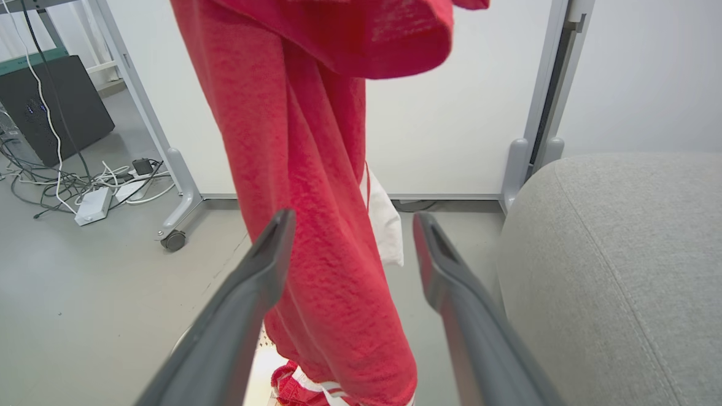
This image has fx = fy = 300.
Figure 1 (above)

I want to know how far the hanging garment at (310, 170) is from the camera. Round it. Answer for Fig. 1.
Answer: 14cm
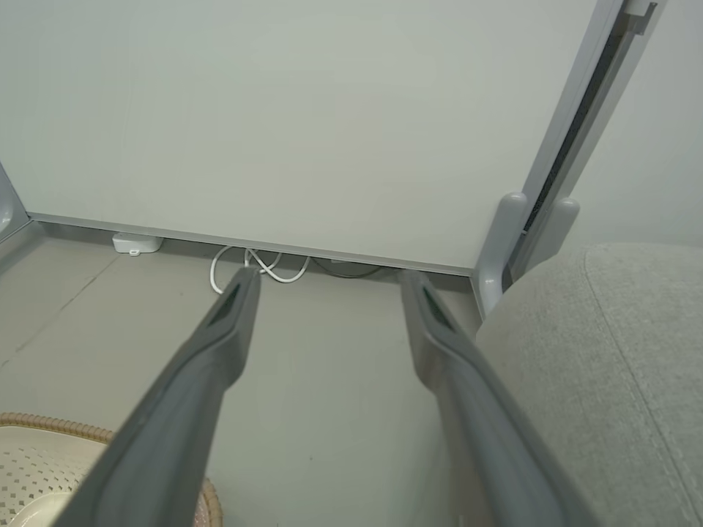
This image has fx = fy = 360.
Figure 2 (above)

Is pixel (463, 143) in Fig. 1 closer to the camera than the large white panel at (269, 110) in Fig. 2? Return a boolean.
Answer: false
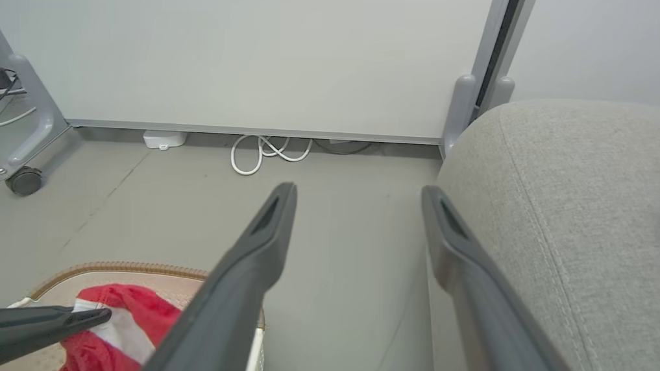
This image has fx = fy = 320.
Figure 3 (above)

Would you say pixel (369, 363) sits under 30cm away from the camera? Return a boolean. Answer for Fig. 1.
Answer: true
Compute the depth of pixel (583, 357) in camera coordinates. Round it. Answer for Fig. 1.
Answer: 27cm
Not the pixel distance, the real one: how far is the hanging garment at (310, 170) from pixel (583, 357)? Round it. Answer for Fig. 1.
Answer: 30cm
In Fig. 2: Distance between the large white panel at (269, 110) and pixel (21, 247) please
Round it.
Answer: 67cm
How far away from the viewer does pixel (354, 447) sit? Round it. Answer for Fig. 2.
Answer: 49cm
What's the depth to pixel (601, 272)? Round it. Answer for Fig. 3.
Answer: 18cm
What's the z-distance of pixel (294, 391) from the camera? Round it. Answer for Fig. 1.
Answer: 47cm
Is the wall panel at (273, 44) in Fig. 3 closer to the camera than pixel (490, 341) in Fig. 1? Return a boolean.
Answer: false
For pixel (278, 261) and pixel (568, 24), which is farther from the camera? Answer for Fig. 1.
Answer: pixel (568, 24)
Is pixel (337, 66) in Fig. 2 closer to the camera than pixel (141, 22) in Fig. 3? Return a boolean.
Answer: true
